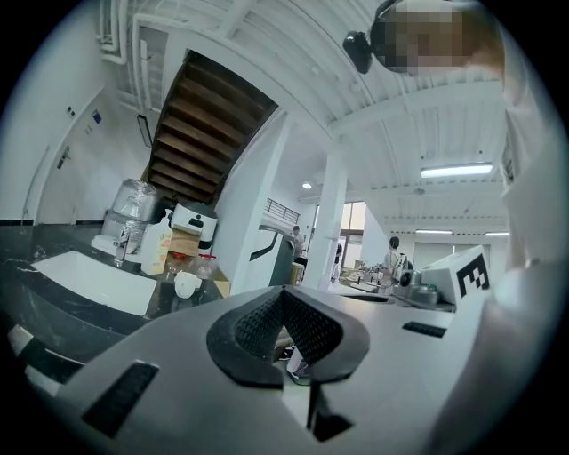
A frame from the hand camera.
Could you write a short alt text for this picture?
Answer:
Fisheye view from a gripper with dark textured fingers, looking across a bright white room with a sink and bottles on a dark counter at the left.
Q: distance between the spot at (340, 143) and the point near (188, 283) (metres)? No need to be exact. Just the number.
Answer:
2.3
The point near (188, 283) is how far from the camera (metres)? No need to be exact. Just the number.
Answer:
0.4
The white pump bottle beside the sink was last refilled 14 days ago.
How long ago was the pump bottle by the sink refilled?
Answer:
It was last refilled 14 days ago.
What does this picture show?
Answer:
It shows a wide fisheye view past a gripper's dark fingers into a white indoor space, with a sink set in a dark counter, some bottles and containers, the underside of a brown staircase, and a black-and-white marker on the right.
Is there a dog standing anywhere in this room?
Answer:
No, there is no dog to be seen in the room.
